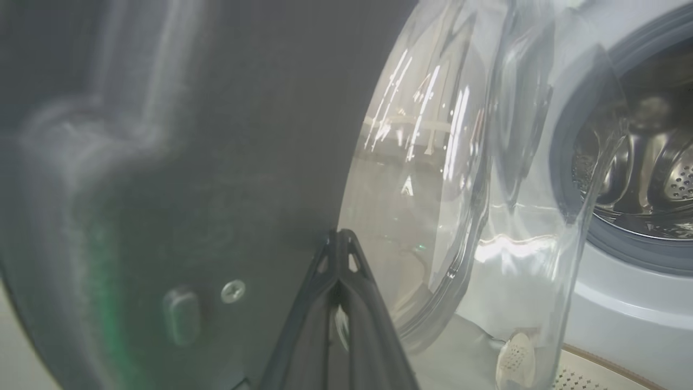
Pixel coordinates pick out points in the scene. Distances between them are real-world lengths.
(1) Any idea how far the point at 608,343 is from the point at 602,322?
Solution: About 0.04 metres.
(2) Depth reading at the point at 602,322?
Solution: Looks like 0.39 metres.
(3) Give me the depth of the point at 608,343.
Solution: Roughly 0.39 metres.
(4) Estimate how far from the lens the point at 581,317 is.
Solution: Estimated at 0.40 metres.
